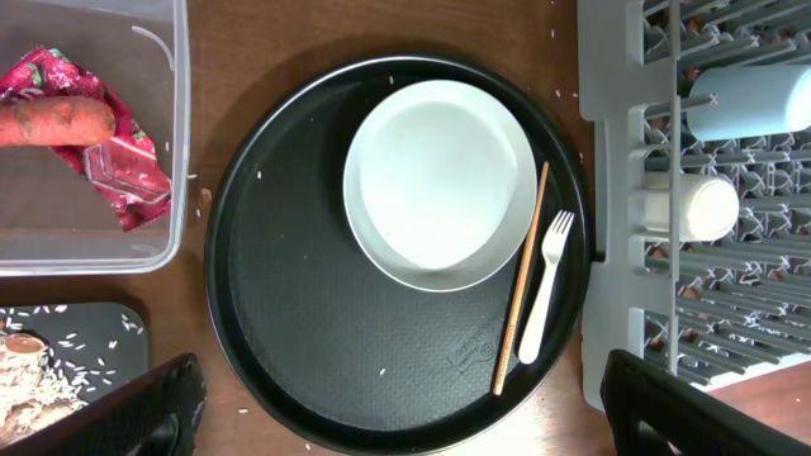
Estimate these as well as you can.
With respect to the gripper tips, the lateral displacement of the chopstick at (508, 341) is 10.3cm to the right.
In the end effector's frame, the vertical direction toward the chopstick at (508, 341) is down.
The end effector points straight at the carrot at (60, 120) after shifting 22.4cm to the left and 1.9cm up.
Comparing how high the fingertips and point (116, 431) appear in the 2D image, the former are higher.
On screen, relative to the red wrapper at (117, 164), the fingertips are lower.
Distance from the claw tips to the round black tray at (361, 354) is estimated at 28.9cm.
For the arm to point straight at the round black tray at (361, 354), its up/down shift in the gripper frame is 19.2cm down.
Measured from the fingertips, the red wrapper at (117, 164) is 29.6cm away.
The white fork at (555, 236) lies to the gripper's right.
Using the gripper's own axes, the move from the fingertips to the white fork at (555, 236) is 15.3cm to the right, 12.0cm down and 30.5cm forward.
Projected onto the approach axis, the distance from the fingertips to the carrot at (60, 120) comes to 19.6cm.
